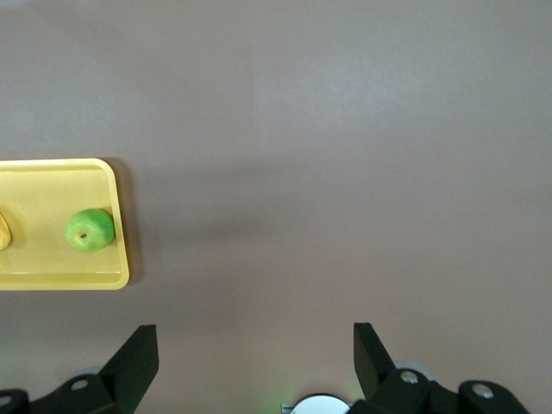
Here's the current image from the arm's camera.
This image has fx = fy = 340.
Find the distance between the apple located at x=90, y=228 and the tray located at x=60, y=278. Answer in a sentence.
Going straight from the apple located at x=90, y=228 to the tray located at x=60, y=278 covers 17.8 centimetres.
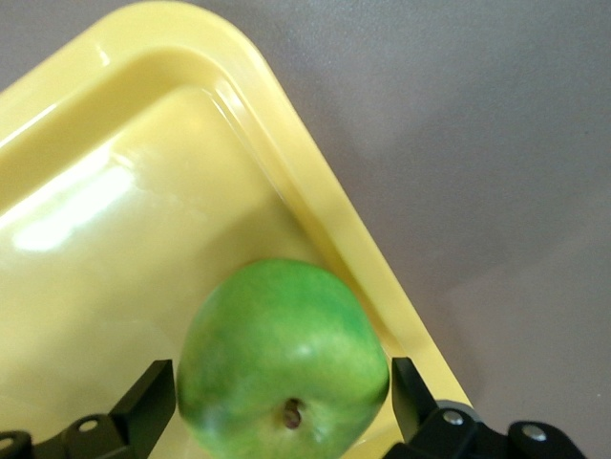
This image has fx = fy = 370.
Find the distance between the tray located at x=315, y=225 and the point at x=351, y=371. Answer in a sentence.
Going straight from the tray located at x=315, y=225 to the point at x=351, y=371 covers 5.8 centimetres.
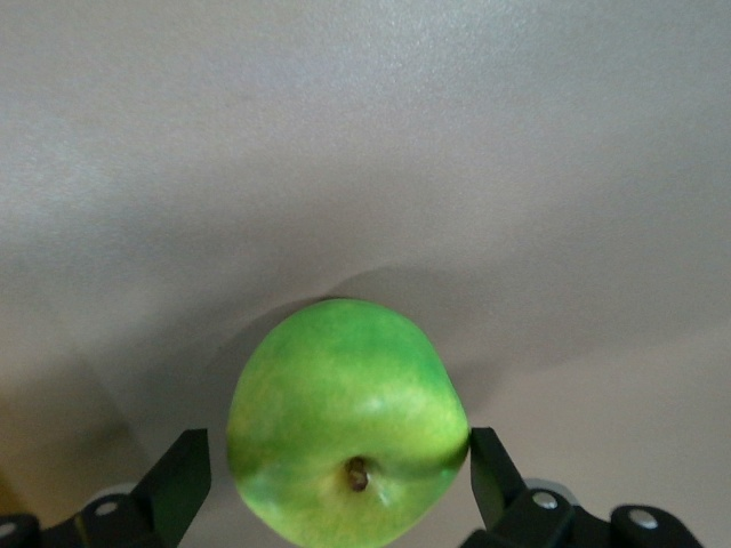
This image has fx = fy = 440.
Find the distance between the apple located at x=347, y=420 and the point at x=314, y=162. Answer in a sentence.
Going straight from the apple located at x=347, y=420 to the point at x=314, y=162 covers 9.2 centimetres.
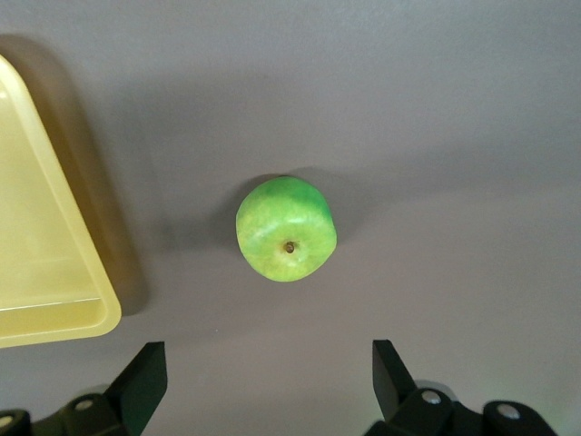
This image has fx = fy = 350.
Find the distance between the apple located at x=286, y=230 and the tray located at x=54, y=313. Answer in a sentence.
Going straight from the apple located at x=286, y=230 to the tray located at x=54, y=313 covers 26.7 centimetres.
